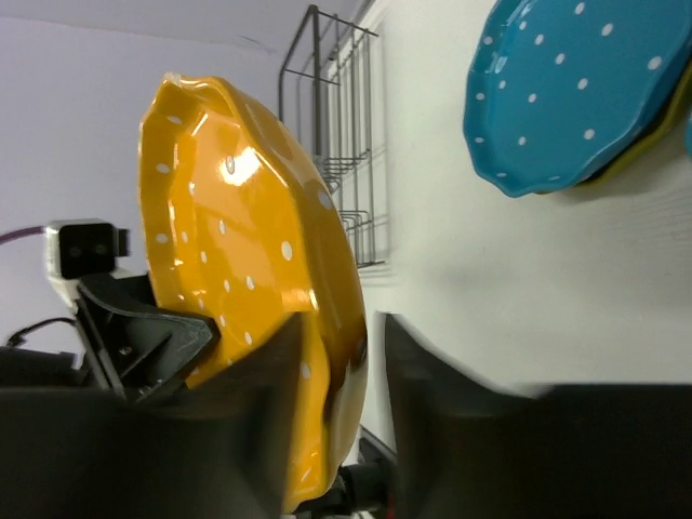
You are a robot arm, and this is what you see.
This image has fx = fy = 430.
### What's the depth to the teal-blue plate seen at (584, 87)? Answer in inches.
11.1 inches

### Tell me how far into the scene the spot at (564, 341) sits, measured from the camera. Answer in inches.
13.0 inches

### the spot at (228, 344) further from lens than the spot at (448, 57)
Nope

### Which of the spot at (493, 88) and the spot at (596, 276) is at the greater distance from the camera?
The spot at (493, 88)

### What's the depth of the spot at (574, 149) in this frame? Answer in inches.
11.2 inches

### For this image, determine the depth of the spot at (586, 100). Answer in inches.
11.0 inches

